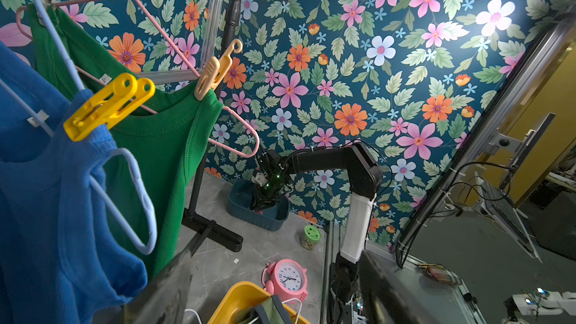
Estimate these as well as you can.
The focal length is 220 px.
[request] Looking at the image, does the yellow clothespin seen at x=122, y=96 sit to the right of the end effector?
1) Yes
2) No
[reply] 2
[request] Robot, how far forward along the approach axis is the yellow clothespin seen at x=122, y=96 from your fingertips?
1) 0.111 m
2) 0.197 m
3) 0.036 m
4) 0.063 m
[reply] 4
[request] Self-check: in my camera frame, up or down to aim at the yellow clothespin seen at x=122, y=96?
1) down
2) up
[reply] 2
